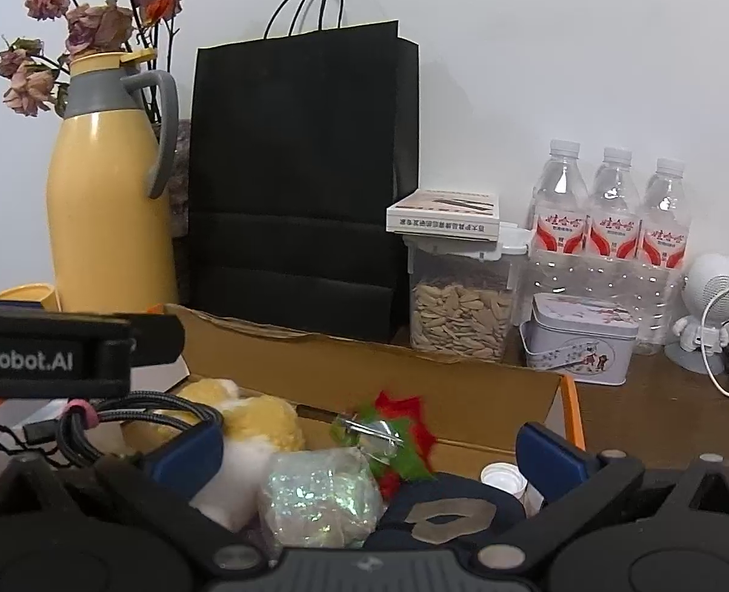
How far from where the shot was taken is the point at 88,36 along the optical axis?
365 millimetres

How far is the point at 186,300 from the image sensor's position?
0.545 m

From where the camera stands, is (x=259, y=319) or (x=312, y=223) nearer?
(x=312, y=223)

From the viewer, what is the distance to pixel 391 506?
20.2cm

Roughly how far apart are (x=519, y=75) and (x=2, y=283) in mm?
1190

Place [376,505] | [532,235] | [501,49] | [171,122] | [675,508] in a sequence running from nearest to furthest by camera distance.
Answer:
1. [675,508]
2. [376,505]
3. [171,122]
4. [532,235]
5. [501,49]

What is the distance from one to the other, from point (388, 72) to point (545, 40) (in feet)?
0.684

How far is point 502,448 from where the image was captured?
29.4 cm

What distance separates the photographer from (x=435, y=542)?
0.174 metres

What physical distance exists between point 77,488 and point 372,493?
146 mm

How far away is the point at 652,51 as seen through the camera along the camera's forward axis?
15.22 inches

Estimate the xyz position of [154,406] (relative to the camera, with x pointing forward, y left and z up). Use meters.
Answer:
(0.243, 0.126, -0.065)

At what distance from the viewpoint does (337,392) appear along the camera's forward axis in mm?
328

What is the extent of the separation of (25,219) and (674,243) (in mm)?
1144

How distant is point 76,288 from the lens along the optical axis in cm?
38.5

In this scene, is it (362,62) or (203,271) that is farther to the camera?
(203,271)

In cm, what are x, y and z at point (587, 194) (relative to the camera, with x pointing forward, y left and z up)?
(44.5, -24.4, 11.5)

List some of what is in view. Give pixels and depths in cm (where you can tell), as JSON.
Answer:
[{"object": "iridescent packet", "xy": [319, 500], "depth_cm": 18.3}, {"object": "dark blue cloth", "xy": [449, 506], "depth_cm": 19.4}, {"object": "red-green decoration", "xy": [401, 427]}]
